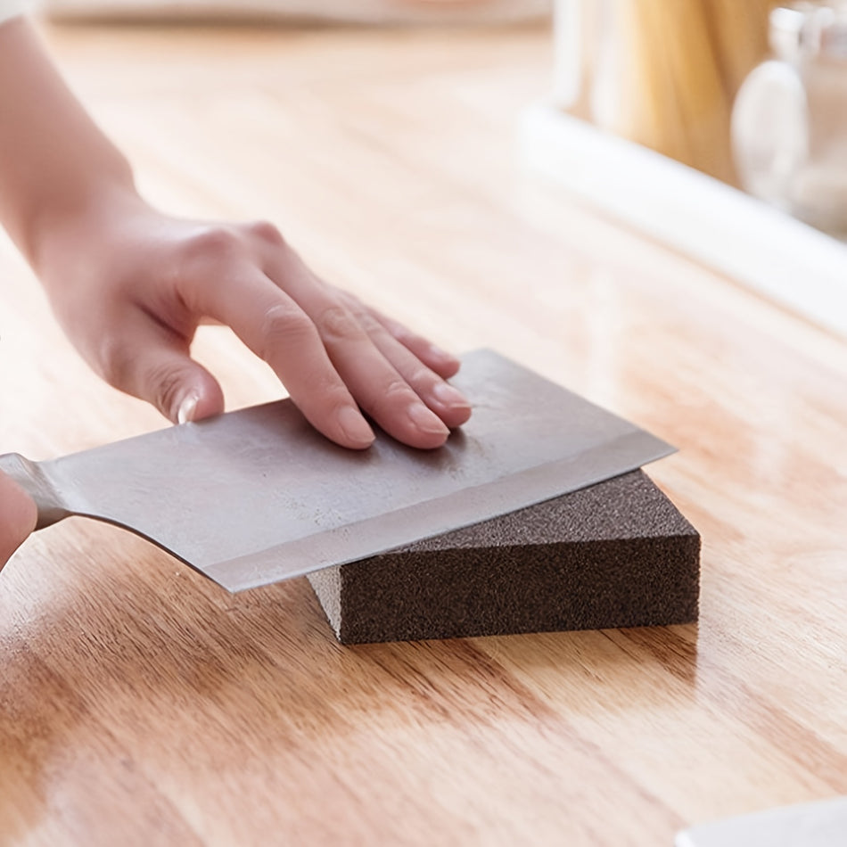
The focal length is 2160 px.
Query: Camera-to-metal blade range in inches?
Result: 22.6 inches
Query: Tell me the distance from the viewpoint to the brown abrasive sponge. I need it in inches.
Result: 22.0 inches
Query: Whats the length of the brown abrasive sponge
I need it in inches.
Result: 3.9 inches
